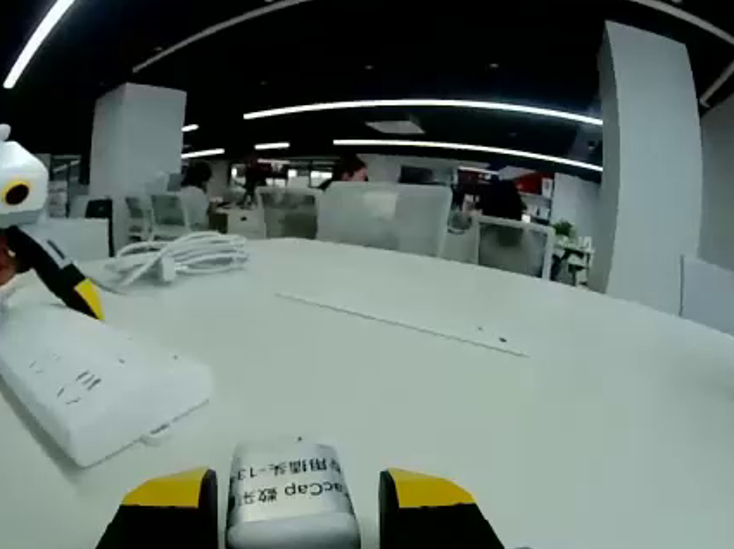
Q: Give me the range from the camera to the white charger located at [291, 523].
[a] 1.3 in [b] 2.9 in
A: b
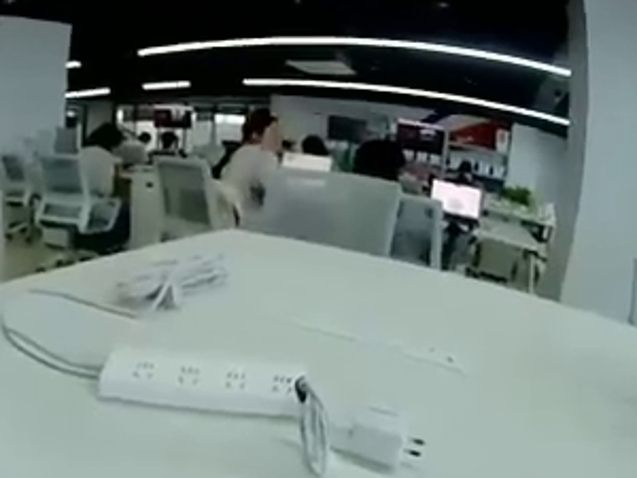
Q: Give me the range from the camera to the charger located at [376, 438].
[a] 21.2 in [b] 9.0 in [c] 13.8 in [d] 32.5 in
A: c
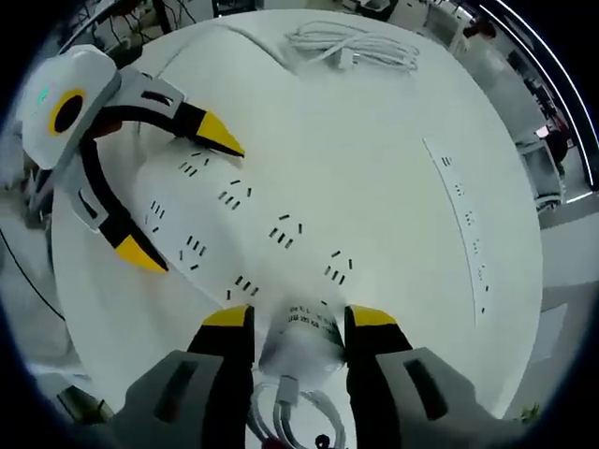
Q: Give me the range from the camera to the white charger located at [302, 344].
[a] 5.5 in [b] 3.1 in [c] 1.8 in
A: b
